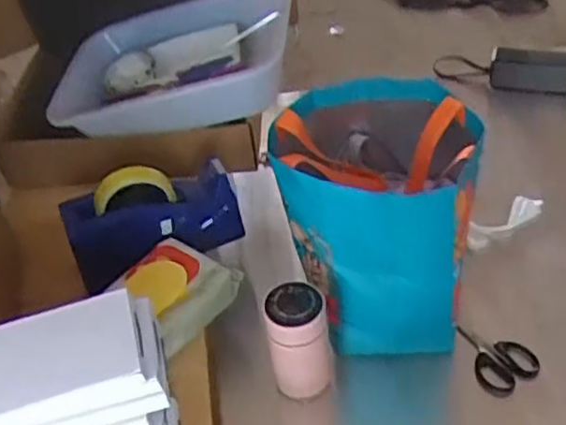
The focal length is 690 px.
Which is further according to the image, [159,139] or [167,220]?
[159,139]

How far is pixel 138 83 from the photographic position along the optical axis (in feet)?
3.514

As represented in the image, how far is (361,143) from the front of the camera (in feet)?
2.845

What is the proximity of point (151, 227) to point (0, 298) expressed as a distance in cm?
19.5

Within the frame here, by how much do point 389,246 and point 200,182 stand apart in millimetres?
264

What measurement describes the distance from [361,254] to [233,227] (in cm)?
22.0

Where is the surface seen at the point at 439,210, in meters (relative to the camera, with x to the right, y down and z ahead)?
(0.148, -0.002, 0.653)

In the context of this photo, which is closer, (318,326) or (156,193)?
(318,326)

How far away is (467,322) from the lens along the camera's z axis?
796 mm

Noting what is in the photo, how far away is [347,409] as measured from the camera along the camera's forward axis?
83.0 cm

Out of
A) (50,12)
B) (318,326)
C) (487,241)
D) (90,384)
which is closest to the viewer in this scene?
(90,384)

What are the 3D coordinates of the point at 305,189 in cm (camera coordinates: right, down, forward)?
(2.2, -2.3, 68.9)

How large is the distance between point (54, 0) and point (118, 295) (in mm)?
962

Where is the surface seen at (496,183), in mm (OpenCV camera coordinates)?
(328, -45, 1057)

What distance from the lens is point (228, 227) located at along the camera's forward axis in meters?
0.873

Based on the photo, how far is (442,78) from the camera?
4.323 ft

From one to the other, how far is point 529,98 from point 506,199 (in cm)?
29.8

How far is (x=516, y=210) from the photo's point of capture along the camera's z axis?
0.965m

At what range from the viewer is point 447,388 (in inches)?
31.82

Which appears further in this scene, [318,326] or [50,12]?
[50,12]

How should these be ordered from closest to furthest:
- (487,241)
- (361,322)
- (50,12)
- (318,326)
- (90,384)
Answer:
(90,384) → (318,326) → (361,322) → (487,241) → (50,12)

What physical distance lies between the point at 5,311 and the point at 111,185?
19.9 cm

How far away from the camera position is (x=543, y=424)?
81.4 centimetres
